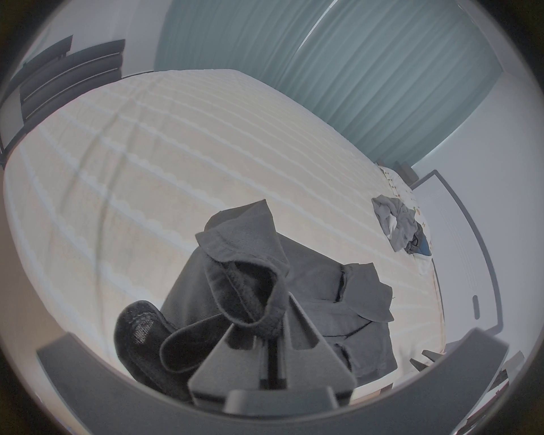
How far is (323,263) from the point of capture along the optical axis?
0.799 feet

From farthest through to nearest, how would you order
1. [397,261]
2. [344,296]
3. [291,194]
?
[397,261]
[291,194]
[344,296]

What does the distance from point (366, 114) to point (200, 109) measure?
151.3cm

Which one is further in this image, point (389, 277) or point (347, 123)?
point (347, 123)

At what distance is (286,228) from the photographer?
25.5 centimetres

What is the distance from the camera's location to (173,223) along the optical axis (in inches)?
6.66

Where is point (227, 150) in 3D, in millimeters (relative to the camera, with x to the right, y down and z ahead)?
(-91, -141, 285)

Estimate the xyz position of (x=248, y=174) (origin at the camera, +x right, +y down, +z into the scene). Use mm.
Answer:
(-43, -84, 277)

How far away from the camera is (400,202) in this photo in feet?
1.696

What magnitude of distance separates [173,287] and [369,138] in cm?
182.5

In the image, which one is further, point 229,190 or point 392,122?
point 392,122

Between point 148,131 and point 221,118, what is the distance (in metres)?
0.196

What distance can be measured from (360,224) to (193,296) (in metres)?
0.434

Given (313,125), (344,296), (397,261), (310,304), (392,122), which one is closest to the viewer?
(310,304)

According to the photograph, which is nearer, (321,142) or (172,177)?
(172,177)

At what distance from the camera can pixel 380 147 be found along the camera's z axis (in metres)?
1.277

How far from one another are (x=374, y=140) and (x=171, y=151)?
177.3cm

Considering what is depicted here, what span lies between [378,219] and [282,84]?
143.2 centimetres

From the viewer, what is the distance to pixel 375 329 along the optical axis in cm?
21.4

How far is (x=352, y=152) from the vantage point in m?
0.862

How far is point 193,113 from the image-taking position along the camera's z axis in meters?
0.299

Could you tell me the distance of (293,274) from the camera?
0.695 ft

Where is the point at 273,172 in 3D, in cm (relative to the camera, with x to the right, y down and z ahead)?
(0.5, -10.0, 31.6)
